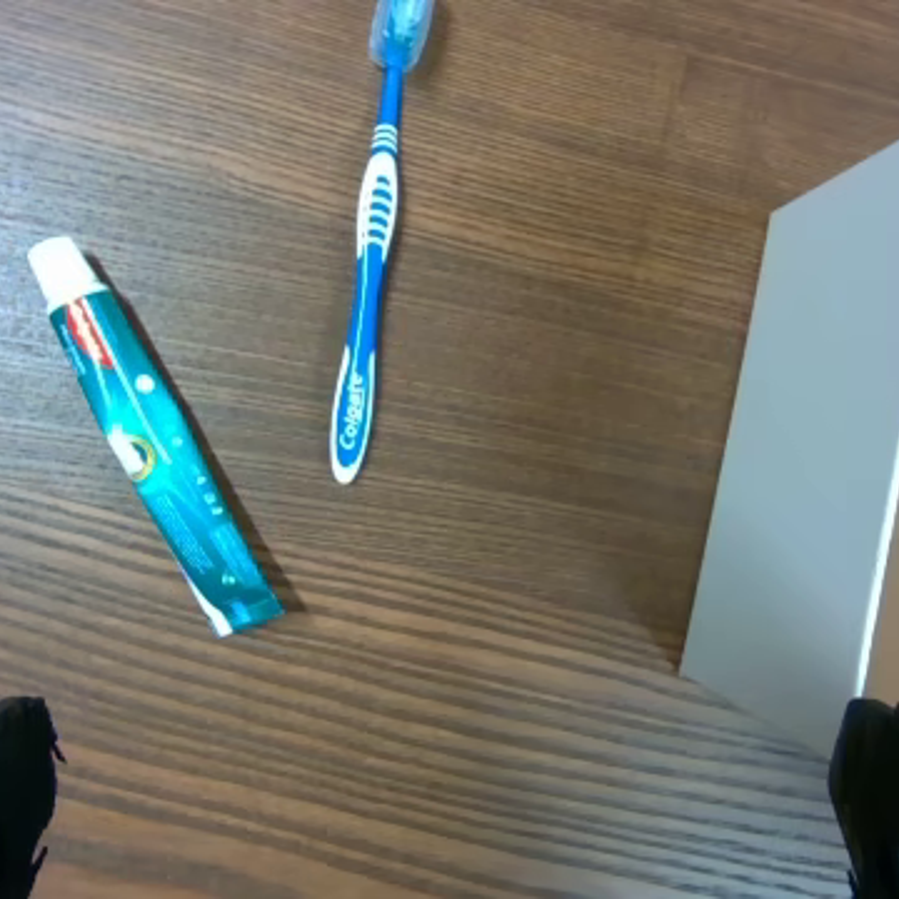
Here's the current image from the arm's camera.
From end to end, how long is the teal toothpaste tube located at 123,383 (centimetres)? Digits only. 14.3
